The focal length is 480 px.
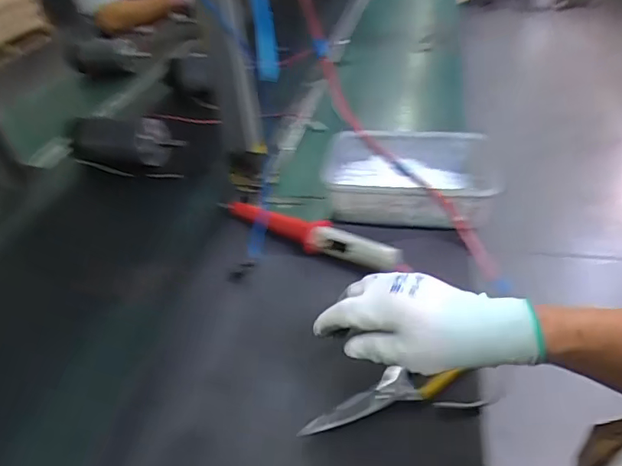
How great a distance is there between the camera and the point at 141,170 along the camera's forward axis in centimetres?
84.9

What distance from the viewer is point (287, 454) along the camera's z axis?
41.4 centimetres

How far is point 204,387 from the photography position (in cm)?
47.5

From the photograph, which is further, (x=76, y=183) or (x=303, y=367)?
(x=76, y=183)

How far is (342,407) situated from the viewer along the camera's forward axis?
435 millimetres

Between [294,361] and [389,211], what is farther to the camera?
[389,211]

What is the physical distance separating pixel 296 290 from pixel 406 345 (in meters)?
0.218

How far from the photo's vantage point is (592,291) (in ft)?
5.243

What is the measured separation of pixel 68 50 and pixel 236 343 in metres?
1.209

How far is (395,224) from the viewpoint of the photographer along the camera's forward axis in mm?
637

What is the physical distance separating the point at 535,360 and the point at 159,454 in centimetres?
32.6

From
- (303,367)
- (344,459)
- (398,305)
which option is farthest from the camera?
(303,367)

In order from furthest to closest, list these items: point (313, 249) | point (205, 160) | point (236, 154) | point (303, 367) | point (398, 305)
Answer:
point (205, 160) → point (236, 154) → point (313, 249) → point (303, 367) → point (398, 305)

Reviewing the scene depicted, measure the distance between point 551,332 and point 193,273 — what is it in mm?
423

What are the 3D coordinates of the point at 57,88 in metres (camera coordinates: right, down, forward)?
(-0.763, -0.437, 1.434)

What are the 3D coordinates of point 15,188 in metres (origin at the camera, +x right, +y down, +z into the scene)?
(-0.521, -0.079, 0.839)

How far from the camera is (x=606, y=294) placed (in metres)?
1.583

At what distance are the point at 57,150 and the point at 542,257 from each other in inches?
59.06

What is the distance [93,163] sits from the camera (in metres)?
0.855

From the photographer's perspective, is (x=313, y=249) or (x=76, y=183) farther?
(x=76, y=183)

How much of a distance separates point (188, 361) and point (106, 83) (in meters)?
1.131

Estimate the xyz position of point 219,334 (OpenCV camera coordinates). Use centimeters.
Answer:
(-10.3, 11.4, 53.3)

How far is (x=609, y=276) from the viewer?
1581 millimetres
